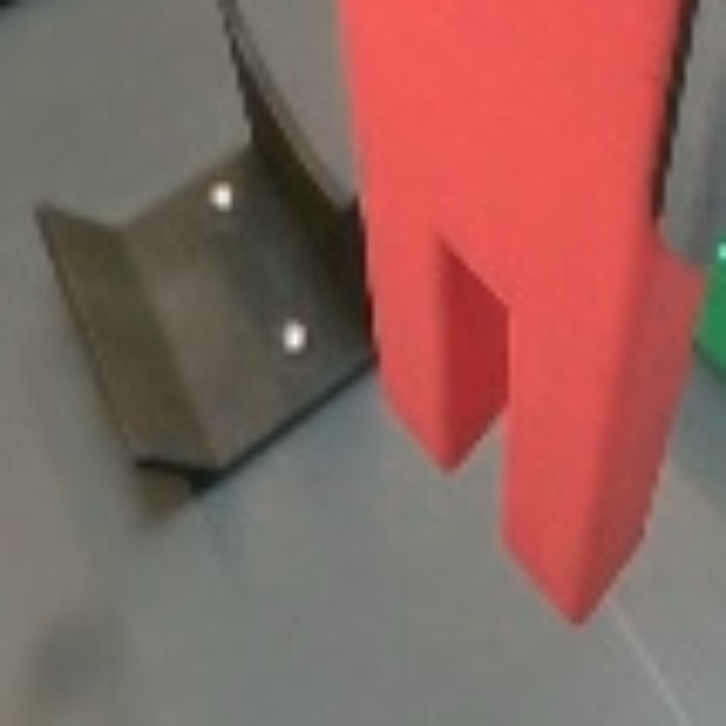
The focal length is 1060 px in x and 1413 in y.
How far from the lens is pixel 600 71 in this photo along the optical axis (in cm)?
12.3

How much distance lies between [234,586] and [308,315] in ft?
0.307

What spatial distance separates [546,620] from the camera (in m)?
0.387

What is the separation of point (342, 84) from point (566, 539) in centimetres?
35.3

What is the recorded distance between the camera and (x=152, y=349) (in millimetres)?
453

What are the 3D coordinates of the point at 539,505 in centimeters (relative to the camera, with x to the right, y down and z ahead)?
(3.5, 2.1, 21.2)

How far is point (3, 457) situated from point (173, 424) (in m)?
0.080

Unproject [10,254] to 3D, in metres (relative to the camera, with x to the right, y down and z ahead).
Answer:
(-0.164, -0.040, 0.514)

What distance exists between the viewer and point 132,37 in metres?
0.575

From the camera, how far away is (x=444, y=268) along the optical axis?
0.193m

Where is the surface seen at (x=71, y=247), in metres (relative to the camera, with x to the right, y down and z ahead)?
(-0.123, -0.038, 0.462)

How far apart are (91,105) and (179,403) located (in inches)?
6.73

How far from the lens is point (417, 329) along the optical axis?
0.215 m

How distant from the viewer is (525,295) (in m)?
0.169

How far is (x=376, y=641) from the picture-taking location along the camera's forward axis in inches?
15.52

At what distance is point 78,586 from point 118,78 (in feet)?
0.728

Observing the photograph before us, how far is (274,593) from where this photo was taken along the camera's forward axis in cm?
41.0
